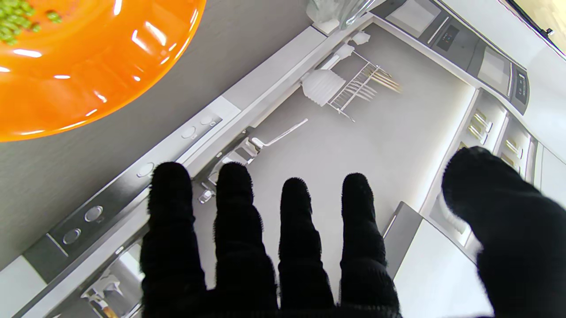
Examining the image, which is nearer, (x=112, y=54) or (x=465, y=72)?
(x=112, y=54)

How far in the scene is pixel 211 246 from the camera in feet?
1.315

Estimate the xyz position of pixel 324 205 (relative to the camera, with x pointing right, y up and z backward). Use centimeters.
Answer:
(6.8, -9.2, -46.0)

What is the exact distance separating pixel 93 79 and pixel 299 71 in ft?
1.485

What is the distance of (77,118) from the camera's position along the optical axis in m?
0.179

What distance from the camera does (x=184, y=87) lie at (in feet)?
1.240

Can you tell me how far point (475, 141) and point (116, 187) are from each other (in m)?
0.791

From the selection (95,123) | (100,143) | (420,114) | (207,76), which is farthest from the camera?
(420,114)

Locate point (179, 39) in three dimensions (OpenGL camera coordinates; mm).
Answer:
(-93, 101, -205)

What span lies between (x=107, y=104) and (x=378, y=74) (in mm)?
596

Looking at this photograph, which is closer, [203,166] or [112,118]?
[112,118]

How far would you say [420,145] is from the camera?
556mm

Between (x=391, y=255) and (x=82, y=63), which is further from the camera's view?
(x=391, y=255)

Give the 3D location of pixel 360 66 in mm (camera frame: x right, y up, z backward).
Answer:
(183, 234, -621)

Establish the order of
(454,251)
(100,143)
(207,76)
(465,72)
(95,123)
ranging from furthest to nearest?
(465,72) → (454,251) → (207,76) → (100,143) → (95,123)

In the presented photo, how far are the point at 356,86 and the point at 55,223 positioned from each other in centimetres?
63.6

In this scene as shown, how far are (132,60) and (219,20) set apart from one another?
15.9 centimetres

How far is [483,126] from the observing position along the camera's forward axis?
626mm

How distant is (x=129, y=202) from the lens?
0.414 meters

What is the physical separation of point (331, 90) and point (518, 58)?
812mm

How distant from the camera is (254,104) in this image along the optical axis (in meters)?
0.524

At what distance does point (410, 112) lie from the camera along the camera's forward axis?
59.1 cm

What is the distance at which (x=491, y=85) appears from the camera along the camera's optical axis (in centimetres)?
70.4
